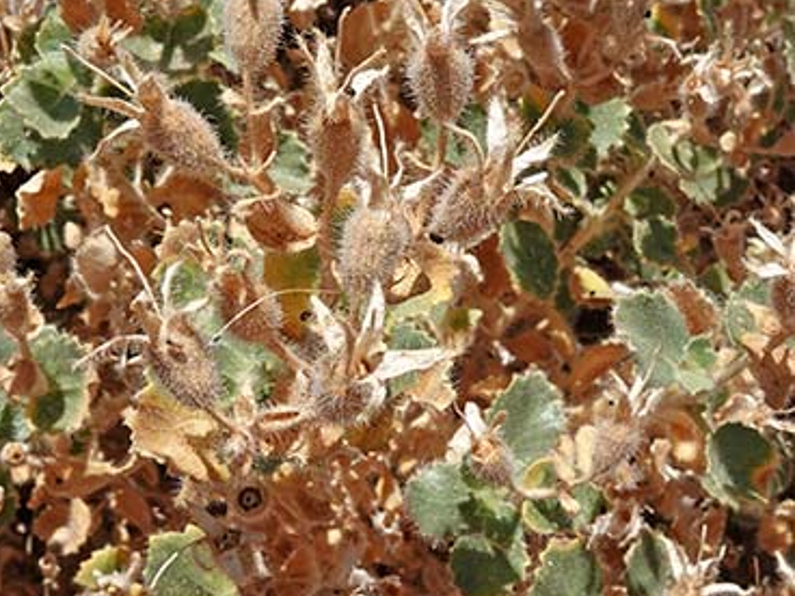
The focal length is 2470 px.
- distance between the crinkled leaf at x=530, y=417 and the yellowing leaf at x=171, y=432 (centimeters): 6
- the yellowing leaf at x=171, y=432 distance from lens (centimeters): 38
